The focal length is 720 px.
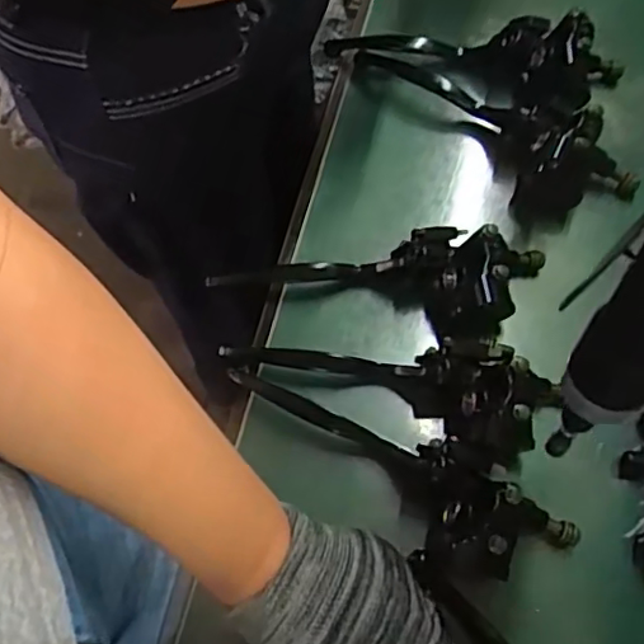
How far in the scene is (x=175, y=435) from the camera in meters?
0.331

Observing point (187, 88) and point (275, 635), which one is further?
point (187, 88)

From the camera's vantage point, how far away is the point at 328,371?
0.524 meters

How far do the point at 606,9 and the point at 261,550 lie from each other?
74.1cm

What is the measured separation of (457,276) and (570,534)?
191 millimetres

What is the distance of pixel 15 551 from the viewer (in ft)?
0.952

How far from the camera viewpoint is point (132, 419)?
0.314m

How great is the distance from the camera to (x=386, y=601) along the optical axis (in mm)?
368

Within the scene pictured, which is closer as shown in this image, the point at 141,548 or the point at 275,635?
the point at 275,635

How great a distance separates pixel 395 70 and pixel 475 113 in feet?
0.276

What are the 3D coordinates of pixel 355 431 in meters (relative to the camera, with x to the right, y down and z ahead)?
(0.023, 0.075, 0.496)

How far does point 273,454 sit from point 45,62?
1.096ft

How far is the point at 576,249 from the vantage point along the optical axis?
2.074ft

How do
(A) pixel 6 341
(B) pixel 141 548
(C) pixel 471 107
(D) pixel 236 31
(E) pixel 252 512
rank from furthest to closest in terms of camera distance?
(C) pixel 471 107 → (D) pixel 236 31 → (B) pixel 141 548 → (E) pixel 252 512 → (A) pixel 6 341

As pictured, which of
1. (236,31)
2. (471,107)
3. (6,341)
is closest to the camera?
(6,341)

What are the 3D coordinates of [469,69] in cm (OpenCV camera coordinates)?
(13.6, -23.4, 66.4)

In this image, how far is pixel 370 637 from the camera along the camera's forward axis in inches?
14.01

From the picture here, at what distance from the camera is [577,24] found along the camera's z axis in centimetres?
59.4

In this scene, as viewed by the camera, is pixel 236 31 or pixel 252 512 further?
pixel 236 31

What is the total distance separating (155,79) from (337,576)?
0.377m

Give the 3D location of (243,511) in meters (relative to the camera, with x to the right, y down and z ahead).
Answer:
(-0.038, 0.093, 0.352)

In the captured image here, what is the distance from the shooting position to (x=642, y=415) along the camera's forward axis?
517 mm

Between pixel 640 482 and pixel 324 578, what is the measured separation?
0.883ft
